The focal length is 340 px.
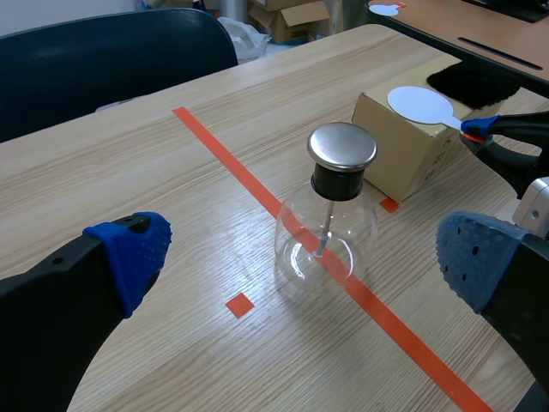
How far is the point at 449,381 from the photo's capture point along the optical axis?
280 millimetres

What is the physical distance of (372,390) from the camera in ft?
0.900

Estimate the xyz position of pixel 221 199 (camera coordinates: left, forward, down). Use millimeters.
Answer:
(66, 400, -16)

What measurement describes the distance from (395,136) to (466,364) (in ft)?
0.756

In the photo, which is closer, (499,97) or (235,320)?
(235,320)

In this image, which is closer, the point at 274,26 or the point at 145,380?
the point at 145,380

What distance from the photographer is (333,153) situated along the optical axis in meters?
0.232

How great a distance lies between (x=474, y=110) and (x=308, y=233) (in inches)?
9.71

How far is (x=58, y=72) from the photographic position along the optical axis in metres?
0.498

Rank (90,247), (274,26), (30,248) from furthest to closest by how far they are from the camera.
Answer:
(274,26) > (30,248) > (90,247)

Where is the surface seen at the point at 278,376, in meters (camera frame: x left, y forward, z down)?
(-0.001, 0.279, 0.136)

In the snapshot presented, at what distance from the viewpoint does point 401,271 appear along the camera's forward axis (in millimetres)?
346

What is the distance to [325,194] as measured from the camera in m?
0.254

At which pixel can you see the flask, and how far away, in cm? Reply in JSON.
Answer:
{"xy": [323, 240], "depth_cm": 28.2}

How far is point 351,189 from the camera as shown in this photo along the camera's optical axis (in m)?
0.249

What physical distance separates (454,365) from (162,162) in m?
0.389

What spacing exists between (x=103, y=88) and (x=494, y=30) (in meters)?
0.799

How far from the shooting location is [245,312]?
0.313m
